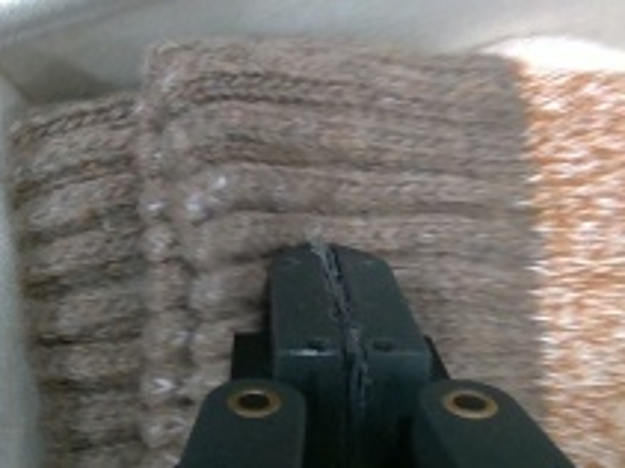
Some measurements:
Input: Length of the straight line joining the point at 125,164 and the point at 585,134? Answer in centimeters. Digits only.
Output: 8.5
Input: Which one is less deep in the scene, the point at 271,140 or the point at 386,436?
Output: point at 386,436
Input: Give the 3D distance separating the point at 57,199 and the point at 271,140. Answer in centimeters. Digits only.
Output: 3.8
Input: Which lies at a shorter distance from the camera: the point at 463,48 or the point at 57,199?
Output: point at 57,199
Input: Check: the point at 125,164 nearer than 4.9cm to camera? Answer yes or no.
Output: No
Input: What's the camera's distance to the point at 356,37? Answer in centimeters. Digits only.
Output: 12.6
